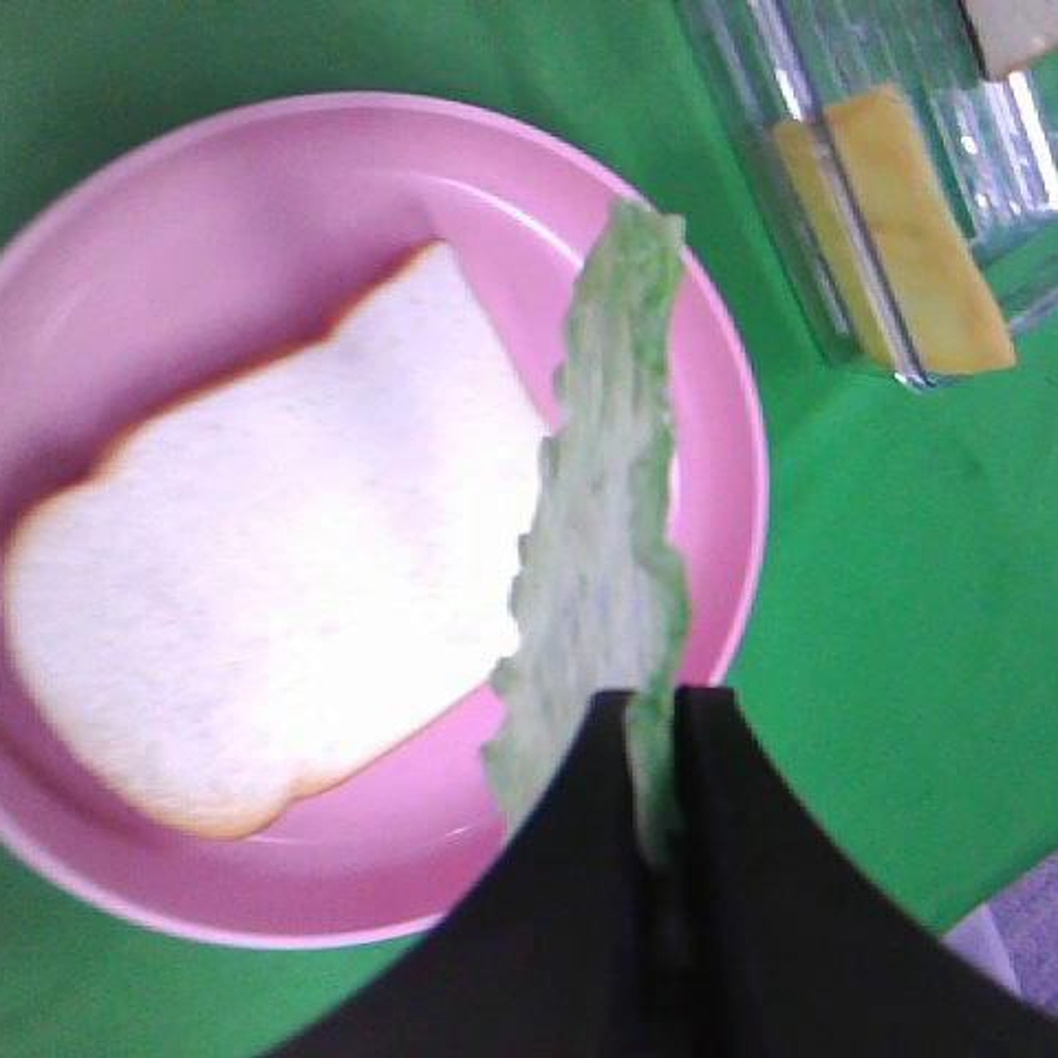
> Does the slice at (x=272, y=585) fit in 80mm of space side to side?
a) Yes
b) No
b
> Report the depth value at the plate.
a) 108mm
b) 167mm
c) 259mm
d) 69mm
c
